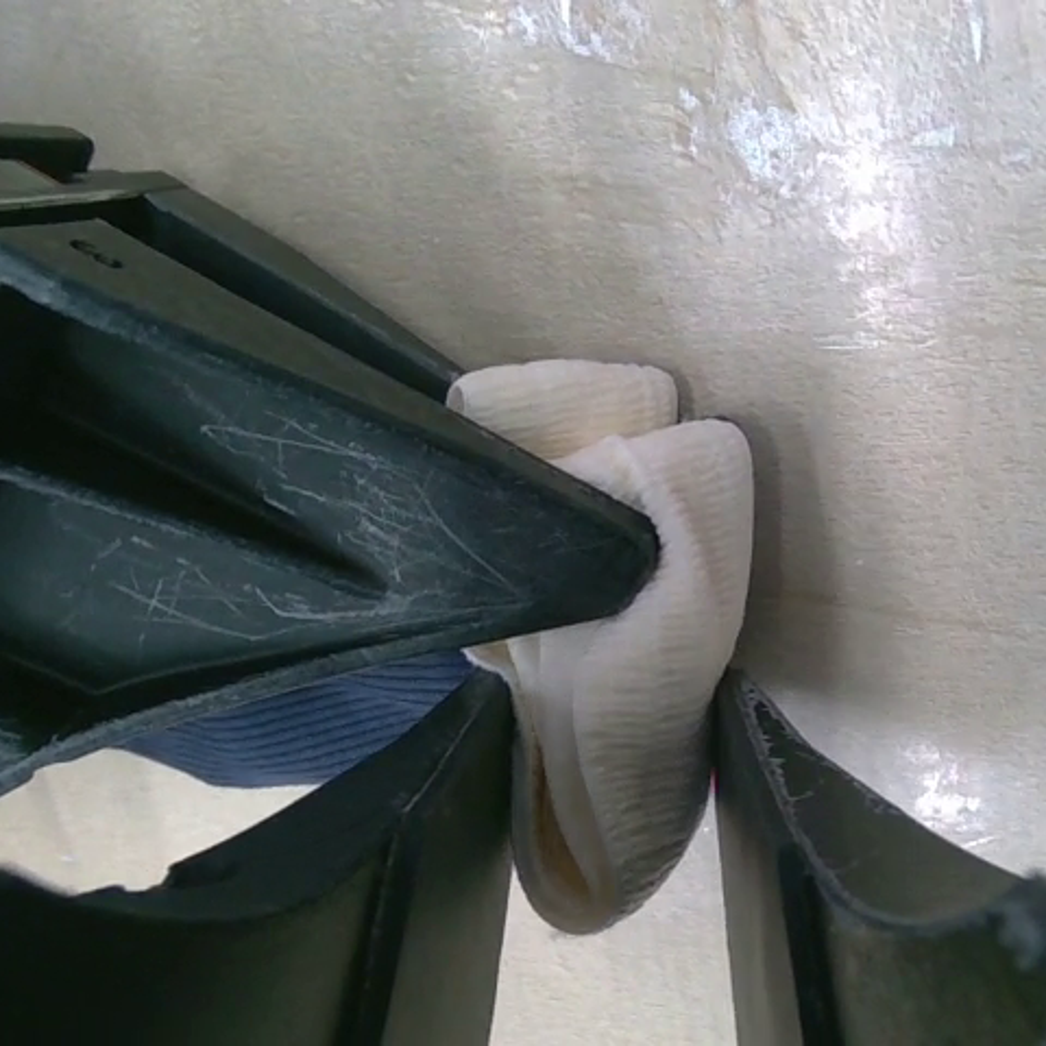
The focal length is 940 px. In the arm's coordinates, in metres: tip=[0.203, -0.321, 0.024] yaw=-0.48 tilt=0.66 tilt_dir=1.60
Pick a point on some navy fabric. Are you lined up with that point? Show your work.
Navy fabric: at (290, 739)
Where the gripper would land if lowered vertically: (619, 682)
Gap right in the picture ≈ -0.070 m
Gap up in the picture ≈ -0.025 m
Picture right, in the arm's axes = (cos(yaw), sin(yaw)) = (cos(-0.48), sin(-0.48)) = (0.887, -0.462)
Picture up, in the arm's axes = (-sin(yaw), cos(yaw)) = (0.462, 0.887)
Move = gap right × picture right + gap up × picture up = -0.070 × (0.887, -0.462) + (-0.025) × (0.462, 0.887) = (-0.074, 0.010) m
New position = tip + move = (0.203, -0.321) + (-0.074, 0.010) = (0.129, -0.311) m
Length of the move = √((-0.074)² + 0.010²) = 0.075 m
Lined up (within 0.02 m)? 0.075 ≥ 0.02, so no
